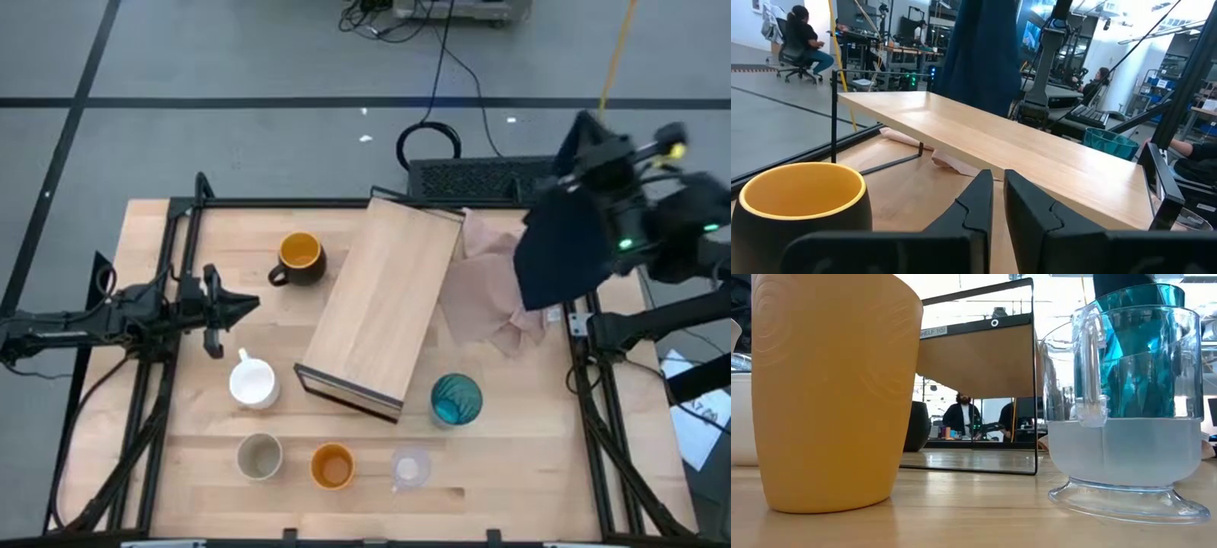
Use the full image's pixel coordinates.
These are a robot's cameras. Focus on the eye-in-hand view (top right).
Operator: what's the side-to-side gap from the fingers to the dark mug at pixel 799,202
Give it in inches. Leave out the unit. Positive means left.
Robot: +7.0
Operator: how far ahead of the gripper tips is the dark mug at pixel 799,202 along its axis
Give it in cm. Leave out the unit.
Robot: 10.0
